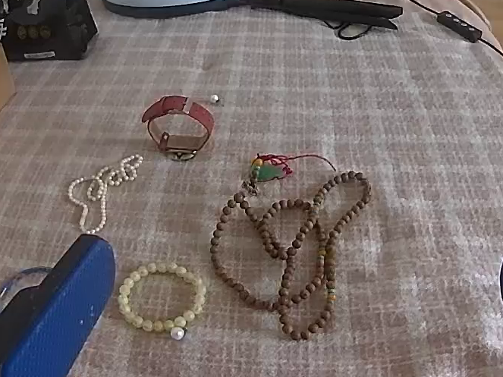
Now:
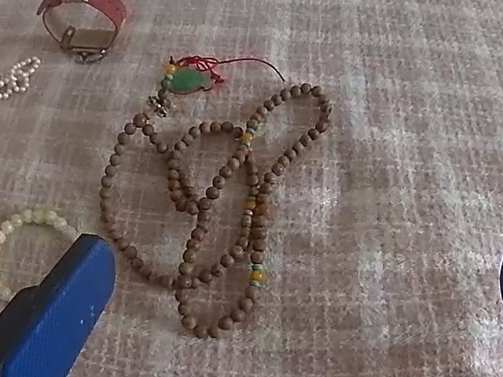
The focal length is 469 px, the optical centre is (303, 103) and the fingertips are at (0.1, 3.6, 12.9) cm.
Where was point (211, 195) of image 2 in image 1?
[296, 245]
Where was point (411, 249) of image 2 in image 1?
[435, 274]
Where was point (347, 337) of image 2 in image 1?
[397, 332]
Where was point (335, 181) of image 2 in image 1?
[378, 235]
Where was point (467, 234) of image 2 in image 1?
[473, 263]
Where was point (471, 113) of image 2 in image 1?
[470, 185]
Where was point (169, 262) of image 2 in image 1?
[267, 292]
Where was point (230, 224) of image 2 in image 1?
[308, 266]
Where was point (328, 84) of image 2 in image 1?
[367, 171]
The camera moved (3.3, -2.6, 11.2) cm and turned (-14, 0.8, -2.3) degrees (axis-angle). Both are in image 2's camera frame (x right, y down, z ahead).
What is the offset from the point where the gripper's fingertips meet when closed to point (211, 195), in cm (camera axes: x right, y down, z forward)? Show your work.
Match in image 1: (296, 245)
Lens distortion: small
With the camera's turn undone = (296, 245) rotated by (14, -0.8, 2.3) degrees = (287, 126)
Shift in x = 287 - 211 = 76 px
Pixels from centre = 287 - 303 = -16 px
Depth = (focal length * move right - pixels from centre * move ahead) / shift = (469 * 3.3 - (-16) * 11.2) / 76 = (1547.7 - (-179.2)) / 76 = 1726.9 / 76 = 22.7 cm
Right of the camera ≈ -4.6 cm
Down from the camera ≈ 4.6 cm
Offset = (right, down, depth) - fingertips = (-4.6, 4.6, 22.7) - (0.1, 3.6, 12.9) = (-4.7, 1.0, 9.8) cm
Between the fingers? no
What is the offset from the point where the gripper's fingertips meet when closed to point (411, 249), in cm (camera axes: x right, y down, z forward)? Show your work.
Match in image 1: (435, 274)
Lens distortion: too large to triangulate
Estimated depth ≈ 22.5 cm
Right of the camera ≈ 5.5 cm
Down from the camera ≈ 7.4 cm
Offset = (right, down, depth) - fingertips = (5.5, 7.4, 22.5) - (0.1, 3.6, 12.9) = (5.4, 3.8, 9.6) cm
Between the fingers? no
